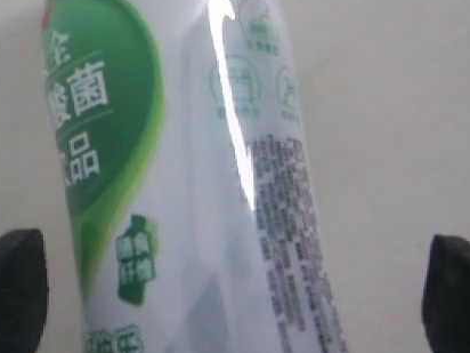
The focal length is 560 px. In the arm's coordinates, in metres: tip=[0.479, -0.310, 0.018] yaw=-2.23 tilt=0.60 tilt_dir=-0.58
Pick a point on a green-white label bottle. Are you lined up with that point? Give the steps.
Green-white label bottle: pixel (181, 161)
Where the gripper would land if lowered vertically: (244, 274)
Gap right in the picture ≈ -0.012 m
Gap up in the picture ≈ 0.021 m
Picture right, in the arm's axes = (cos(yaw), sin(yaw)) = (cos(-2.23), sin(-2.23)) = (-0.612, -0.790)
Picture up, in the arm's axes = (-sin(yaw), cos(yaw)) = (0.790, -0.612)
Move = gap right × picture right + gap up × picture up = -0.012 × (-0.612, -0.790) + 0.021 × (0.790, -0.612) = (0.024, -0.003) m
Goal = tip + move = (0.479, -0.310) + (0.024, -0.003) = (0.503, -0.313) m
Length of the move = √(0.024² + (-0.003)²) = 0.024 m
Lined up (within 0.02 m)? 0.024 ≥ 0.02, so no
